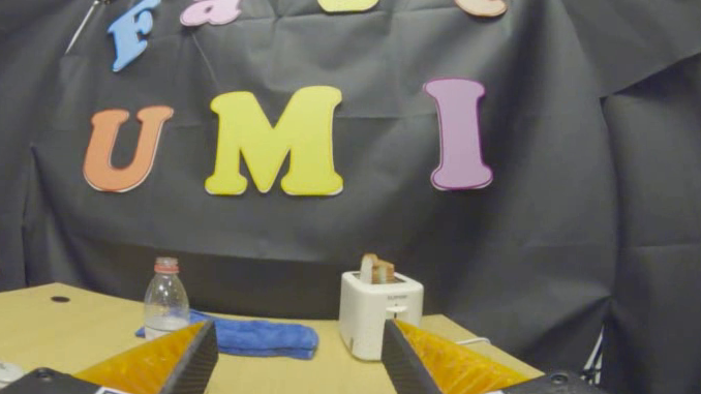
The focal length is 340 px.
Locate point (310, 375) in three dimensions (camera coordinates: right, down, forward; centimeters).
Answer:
(-5.4, 33.9, 47.3)

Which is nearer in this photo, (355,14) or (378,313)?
(378,313)

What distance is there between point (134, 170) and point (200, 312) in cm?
47.2

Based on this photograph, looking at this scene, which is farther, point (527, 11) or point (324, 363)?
point (527, 11)

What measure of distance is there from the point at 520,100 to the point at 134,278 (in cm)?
113.1

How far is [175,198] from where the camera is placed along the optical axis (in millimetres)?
747

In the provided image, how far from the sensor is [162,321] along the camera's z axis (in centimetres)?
33.5

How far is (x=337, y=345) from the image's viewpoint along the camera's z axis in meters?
0.611

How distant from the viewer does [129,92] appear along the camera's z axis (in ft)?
2.711

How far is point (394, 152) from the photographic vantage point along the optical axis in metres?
0.743

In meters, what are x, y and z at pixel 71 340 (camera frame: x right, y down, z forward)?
(-0.501, 0.323, 0.392)

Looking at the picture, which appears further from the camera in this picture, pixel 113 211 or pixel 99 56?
pixel 99 56

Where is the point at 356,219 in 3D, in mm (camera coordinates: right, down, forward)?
(13, 57, 732)

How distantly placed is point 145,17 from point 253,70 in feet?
2.146

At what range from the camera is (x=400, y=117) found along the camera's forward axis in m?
0.756

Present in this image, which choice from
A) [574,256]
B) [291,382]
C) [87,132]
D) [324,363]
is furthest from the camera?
[87,132]

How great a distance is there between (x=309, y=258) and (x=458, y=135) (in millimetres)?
462

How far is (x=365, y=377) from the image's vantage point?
1.544ft

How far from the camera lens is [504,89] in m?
0.729

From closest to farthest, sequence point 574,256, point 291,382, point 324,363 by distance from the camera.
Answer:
point 291,382 → point 324,363 → point 574,256

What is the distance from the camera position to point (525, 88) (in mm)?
723

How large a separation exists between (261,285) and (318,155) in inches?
14.69

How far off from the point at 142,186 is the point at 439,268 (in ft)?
2.602
